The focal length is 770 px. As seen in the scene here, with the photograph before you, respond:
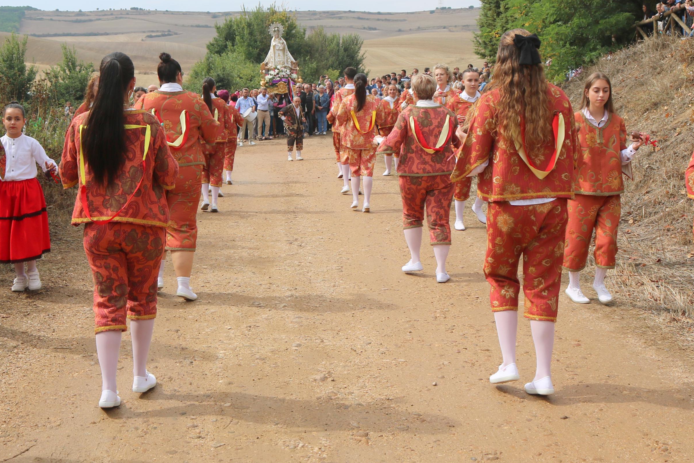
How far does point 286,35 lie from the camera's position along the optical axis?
196 feet

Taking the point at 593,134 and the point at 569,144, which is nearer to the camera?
the point at 569,144

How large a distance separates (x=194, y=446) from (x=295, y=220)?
25.1 feet

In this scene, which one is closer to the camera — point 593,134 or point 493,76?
point 493,76

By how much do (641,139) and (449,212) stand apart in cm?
240

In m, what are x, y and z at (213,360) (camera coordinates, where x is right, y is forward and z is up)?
(-0.97, 5.58, -0.93)

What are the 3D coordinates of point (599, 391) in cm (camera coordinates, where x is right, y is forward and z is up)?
(158, 502, -99)

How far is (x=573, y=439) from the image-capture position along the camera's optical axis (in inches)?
170

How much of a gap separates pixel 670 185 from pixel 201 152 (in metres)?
6.37

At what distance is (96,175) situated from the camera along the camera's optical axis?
4.29 meters

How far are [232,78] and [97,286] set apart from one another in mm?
45646

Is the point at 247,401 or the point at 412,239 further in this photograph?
the point at 412,239

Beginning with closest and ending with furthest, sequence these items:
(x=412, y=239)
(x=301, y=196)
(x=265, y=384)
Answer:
(x=265, y=384) → (x=412, y=239) → (x=301, y=196)

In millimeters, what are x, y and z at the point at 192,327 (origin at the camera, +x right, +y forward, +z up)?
(-1282, 6388, -789)

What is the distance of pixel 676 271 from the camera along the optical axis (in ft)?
25.3

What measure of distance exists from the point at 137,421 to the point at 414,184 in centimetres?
413

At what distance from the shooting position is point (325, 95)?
32.6 m

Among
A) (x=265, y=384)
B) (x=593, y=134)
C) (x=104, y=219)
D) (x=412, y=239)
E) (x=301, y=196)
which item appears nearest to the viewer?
(x=104, y=219)

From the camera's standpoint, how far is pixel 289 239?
10237 millimetres

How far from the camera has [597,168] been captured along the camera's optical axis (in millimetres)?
6683

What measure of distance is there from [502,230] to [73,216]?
8.28 ft

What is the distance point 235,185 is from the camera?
16.2 m

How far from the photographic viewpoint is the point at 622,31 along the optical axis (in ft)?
66.5
